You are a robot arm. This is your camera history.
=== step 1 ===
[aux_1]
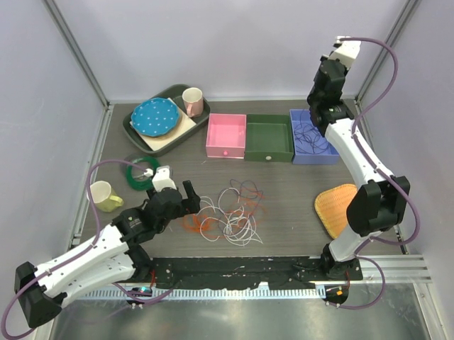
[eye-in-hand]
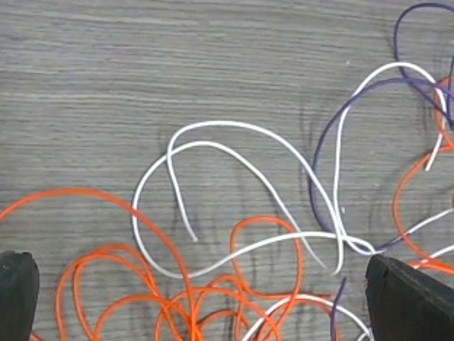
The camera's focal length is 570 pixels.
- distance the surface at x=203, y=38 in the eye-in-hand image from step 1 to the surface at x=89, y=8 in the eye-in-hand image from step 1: 55 mm
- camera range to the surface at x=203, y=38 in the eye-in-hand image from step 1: 280 mm
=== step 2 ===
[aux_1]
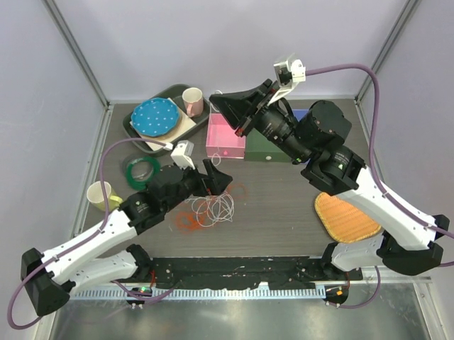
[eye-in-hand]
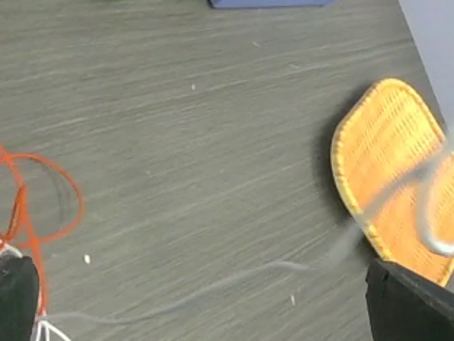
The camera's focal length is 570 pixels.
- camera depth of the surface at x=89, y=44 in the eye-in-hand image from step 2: 419 mm
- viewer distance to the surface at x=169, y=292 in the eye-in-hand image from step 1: 263 mm
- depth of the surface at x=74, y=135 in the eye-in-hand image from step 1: 255 mm
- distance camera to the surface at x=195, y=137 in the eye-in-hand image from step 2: 458 mm
